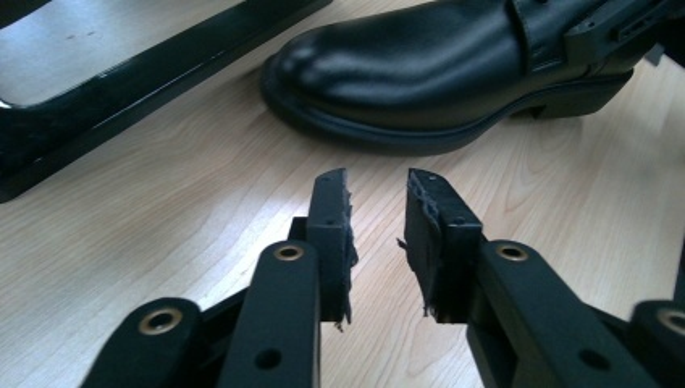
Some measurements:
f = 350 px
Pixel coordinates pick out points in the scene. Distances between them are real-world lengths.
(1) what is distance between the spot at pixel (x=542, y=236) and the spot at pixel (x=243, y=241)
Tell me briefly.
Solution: About 19.3 centimetres.
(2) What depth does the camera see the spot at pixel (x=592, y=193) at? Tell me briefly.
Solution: Roughly 26.7 centimetres.
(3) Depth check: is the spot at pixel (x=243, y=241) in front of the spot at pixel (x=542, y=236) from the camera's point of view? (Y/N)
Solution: Y
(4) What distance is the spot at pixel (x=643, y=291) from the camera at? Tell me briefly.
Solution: It's 23.7 centimetres away.
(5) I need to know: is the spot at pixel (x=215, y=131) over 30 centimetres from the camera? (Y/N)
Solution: N
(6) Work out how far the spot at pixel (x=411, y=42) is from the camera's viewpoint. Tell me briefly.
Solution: About 17.9 centimetres.
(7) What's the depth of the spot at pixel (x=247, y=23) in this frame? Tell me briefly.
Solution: That's 23.4 centimetres.
